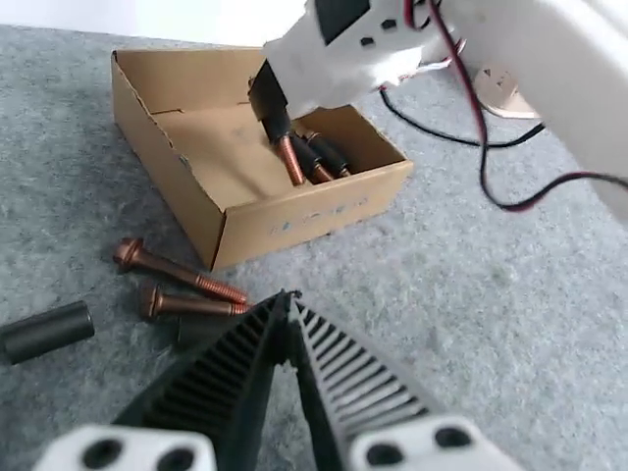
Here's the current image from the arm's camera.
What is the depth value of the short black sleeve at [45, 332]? approximately 19.5 cm
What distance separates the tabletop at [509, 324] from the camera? approximately 30.3 cm
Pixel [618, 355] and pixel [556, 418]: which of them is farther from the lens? pixel [618, 355]
